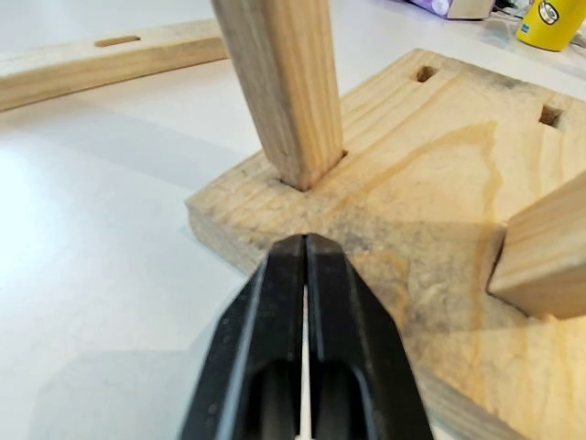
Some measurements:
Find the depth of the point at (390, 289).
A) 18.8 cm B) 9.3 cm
B)
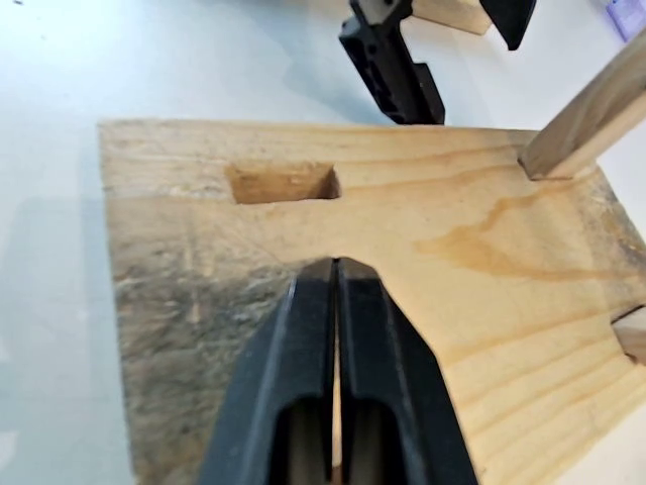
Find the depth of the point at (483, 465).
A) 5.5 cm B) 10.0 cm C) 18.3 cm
B)
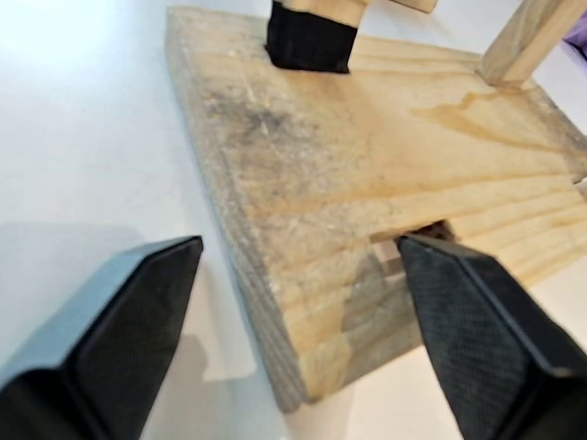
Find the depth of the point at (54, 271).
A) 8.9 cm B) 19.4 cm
A)
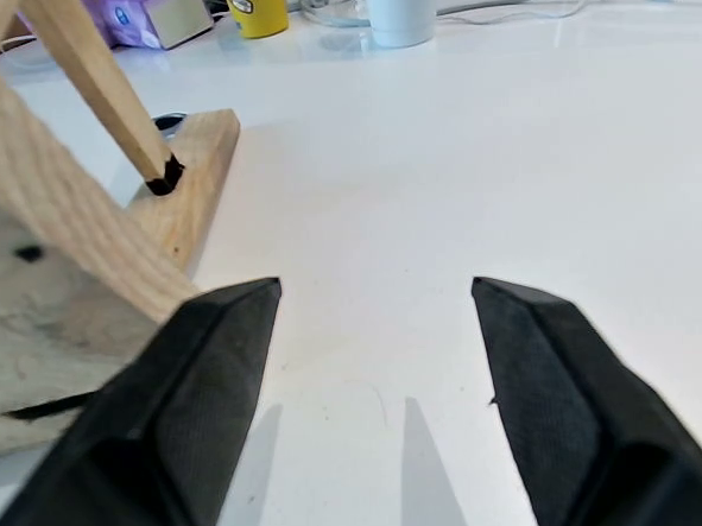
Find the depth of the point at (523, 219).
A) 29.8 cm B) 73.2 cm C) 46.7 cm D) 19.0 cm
D)
